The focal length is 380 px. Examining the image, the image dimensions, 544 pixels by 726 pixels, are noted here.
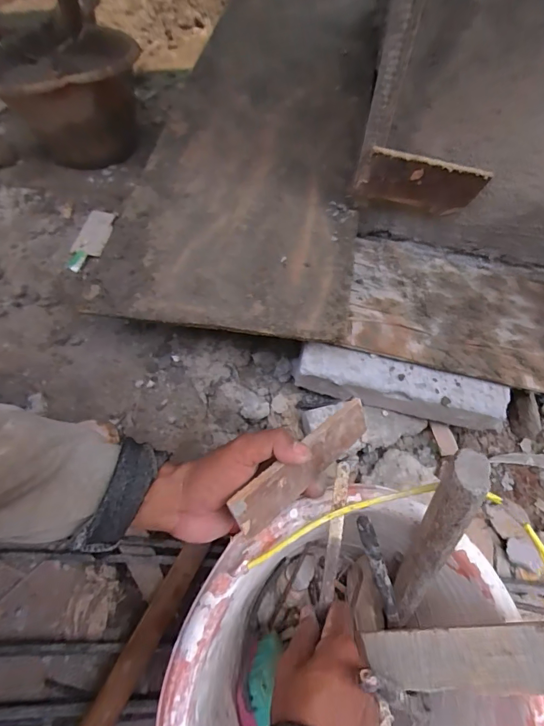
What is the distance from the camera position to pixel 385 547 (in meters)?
0.435

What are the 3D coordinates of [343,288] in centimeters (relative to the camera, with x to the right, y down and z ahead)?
(10.3, -11.0, 52.7)

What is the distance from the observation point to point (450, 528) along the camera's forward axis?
289 mm

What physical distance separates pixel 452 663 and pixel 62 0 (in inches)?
39.74

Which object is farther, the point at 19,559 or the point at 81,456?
the point at 19,559

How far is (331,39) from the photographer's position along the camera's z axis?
0.762m

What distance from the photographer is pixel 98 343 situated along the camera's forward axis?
639 millimetres

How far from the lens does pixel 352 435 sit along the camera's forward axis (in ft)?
1.219

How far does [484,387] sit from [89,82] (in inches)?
29.67

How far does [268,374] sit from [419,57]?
1.557 ft

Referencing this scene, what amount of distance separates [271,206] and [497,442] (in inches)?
21.21

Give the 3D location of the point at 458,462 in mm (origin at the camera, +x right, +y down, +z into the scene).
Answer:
(133, 68, 271)

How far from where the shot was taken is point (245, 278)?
1.780 feet

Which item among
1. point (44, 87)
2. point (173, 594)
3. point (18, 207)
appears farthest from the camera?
point (18, 207)

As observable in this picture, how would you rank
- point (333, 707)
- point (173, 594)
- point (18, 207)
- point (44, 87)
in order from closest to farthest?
point (333, 707)
point (173, 594)
point (44, 87)
point (18, 207)

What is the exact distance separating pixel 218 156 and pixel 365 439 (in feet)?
1.708

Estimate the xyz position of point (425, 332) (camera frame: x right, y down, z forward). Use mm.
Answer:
(231, -50, 553)

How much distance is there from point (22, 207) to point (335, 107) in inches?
24.77

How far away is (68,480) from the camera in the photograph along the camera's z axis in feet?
1.002

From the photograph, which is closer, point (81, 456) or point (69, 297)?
point (81, 456)

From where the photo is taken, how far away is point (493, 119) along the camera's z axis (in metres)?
0.424

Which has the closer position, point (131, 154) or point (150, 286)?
point (150, 286)

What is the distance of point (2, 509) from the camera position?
0.981ft
